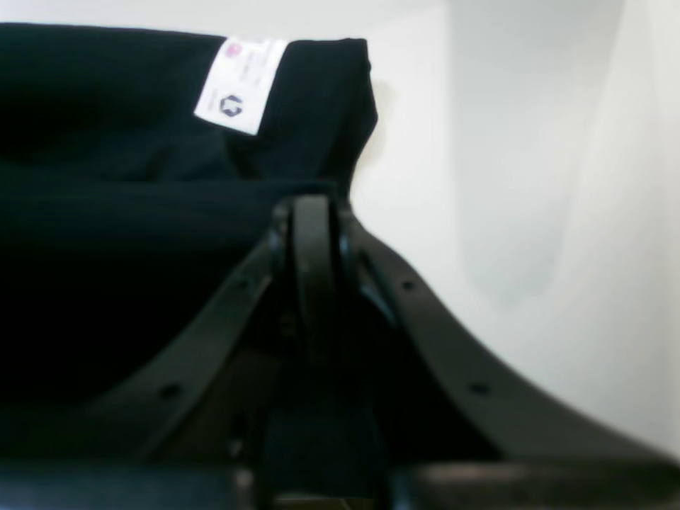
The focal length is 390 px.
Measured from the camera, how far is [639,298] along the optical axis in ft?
0.774

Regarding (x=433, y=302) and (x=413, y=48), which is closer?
(x=433, y=302)

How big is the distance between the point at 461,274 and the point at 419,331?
15.3 cm

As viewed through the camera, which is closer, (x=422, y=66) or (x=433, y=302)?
(x=433, y=302)

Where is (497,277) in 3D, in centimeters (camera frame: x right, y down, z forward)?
(8.7, 1.2, 21.9)

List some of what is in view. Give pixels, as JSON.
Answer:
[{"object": "white label", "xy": [239, 83]}]

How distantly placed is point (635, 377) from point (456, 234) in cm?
13.3

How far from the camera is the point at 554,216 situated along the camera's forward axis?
0.234m

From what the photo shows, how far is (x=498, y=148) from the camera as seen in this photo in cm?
23.4

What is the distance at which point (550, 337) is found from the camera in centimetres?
21.9

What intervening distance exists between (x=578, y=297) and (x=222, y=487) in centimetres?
24.2

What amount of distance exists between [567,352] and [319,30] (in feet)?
0.756

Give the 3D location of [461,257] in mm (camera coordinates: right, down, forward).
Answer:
(67, 1, 216)

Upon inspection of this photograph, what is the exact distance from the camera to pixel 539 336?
218mm

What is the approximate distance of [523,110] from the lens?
242mm

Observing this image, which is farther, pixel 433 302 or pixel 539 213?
pixel 539 213

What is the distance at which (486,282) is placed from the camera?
0.217 metres

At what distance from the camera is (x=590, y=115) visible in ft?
0.829
